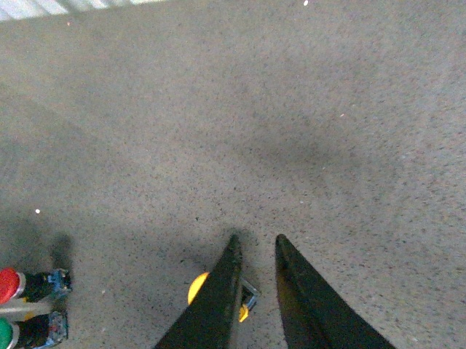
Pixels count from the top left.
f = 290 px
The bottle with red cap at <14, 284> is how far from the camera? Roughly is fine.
~31 cm
